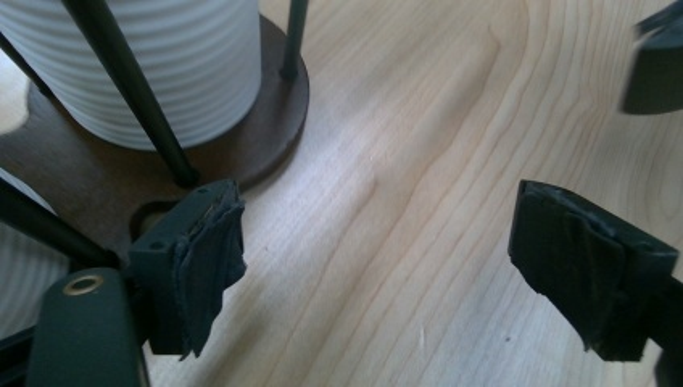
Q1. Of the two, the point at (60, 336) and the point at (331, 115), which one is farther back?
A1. The point at (331, 115)

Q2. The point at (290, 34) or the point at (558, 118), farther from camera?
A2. The point at (558, 118)

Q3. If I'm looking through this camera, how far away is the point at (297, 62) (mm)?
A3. 149 millimeters

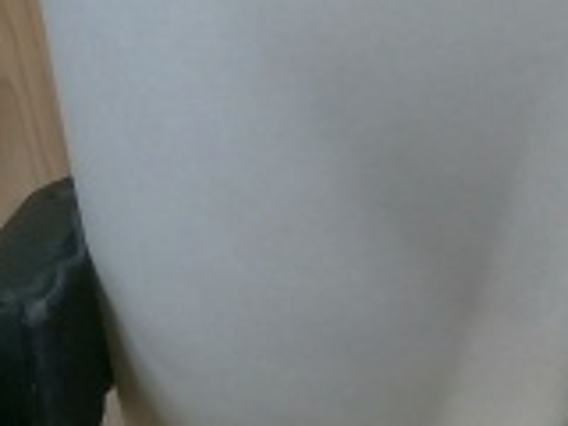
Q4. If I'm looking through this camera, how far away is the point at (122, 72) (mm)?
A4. 58 millimeters

